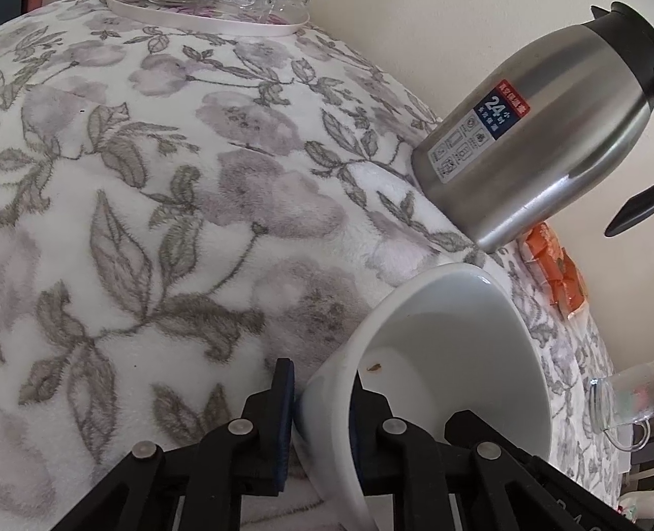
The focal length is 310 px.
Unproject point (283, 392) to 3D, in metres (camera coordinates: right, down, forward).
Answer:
(-0.014, 0.040, 0.093)

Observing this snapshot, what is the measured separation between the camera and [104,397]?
8.5cm

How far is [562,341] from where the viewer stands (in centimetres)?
27.5

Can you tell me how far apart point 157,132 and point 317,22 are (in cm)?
37.2

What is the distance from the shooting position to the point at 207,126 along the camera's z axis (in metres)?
0.169

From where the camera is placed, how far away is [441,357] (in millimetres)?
144

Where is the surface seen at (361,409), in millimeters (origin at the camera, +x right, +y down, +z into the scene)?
(10, 42, 85)

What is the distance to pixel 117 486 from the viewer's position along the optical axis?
46mm

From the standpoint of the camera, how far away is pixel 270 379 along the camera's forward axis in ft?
0.399

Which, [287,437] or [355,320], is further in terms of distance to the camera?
[355,320]

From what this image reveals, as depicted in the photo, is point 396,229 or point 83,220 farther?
point 396,229

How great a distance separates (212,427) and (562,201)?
0.935 feet

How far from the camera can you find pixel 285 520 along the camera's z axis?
0.095 m

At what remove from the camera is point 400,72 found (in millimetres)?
375

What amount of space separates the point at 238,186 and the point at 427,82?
0.362 metres

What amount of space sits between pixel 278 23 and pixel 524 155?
0.977 ft

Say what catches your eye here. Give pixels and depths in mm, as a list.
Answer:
- tablecloth [110, 222]: 114 mm
- shiny metal jug [541, 131]: 166 mm

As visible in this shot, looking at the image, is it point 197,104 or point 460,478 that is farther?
point 197,104
